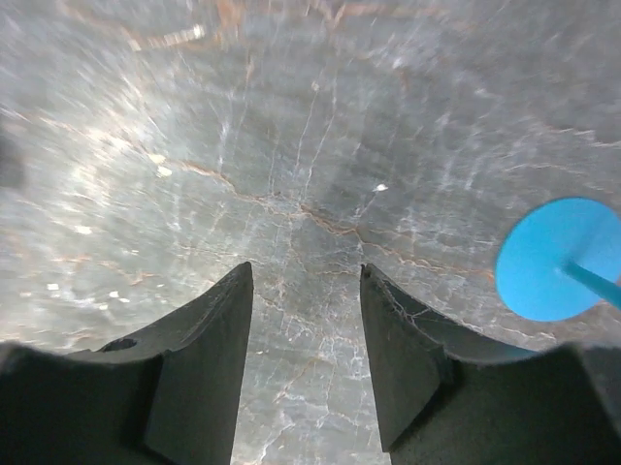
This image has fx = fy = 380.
Operator: Out of point 215,440 and point 102,249, which one is the farther away? Return JSON.
Robot: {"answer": "point 102,249"}
Operator: Out of point 429,364 and point 279,50, which one is the farther away? Return JSON.
Robot: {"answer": "point 279,50"}
Operator: Out of point 157,279 and point 116,81, which one is the farther away? Return JSON.
Robot: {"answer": "point 157,279"}
Operator: How far back from the lens is point 309,75 (m)? Round it. Return JSON.
Robot: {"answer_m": 0.17}
Operator: Determine the distance from point 102,249 to point 215,440. I need it in m. Round it. Return JSON.
Robot: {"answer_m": 0.14}
Operator: Length of the straight line joining point 429,364 and point 309,75 (m)? Round it. Return JSON.
Robot: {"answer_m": 0.14}
